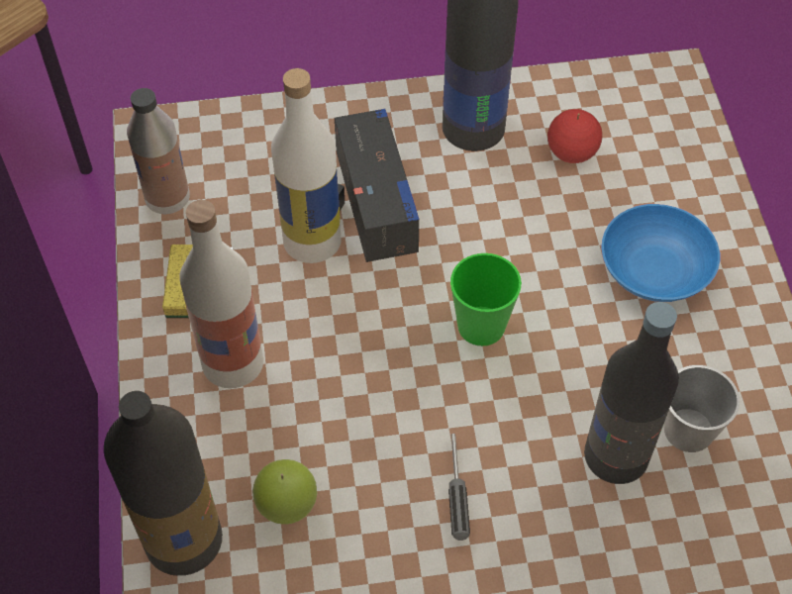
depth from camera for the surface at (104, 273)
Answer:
approx. 8.5ft
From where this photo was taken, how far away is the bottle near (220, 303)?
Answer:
approx. 4.5ft
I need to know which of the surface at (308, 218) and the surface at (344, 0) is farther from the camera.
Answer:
the surface at (344, 0)
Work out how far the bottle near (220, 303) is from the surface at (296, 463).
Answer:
approx. 0.7ft
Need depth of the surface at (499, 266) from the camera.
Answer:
approx. 5.0ft
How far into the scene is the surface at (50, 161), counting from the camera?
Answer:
approx. 9.0ft
